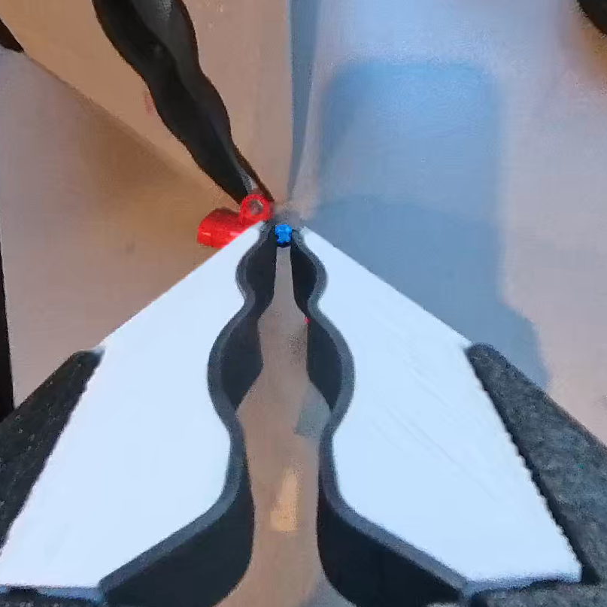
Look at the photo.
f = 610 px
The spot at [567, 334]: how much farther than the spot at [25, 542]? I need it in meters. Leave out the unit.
0.087
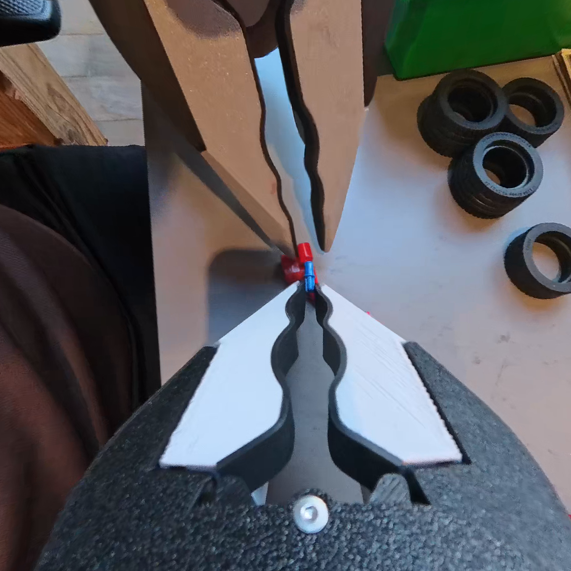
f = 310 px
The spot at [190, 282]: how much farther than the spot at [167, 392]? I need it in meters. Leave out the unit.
0.091
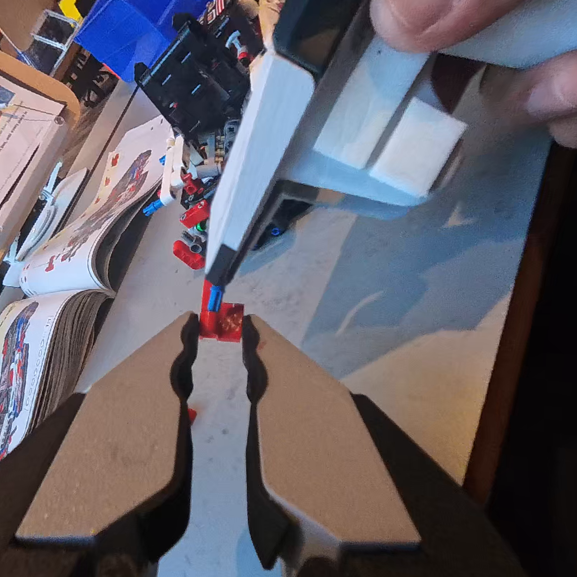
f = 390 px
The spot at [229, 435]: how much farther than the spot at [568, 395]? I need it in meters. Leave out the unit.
0.041
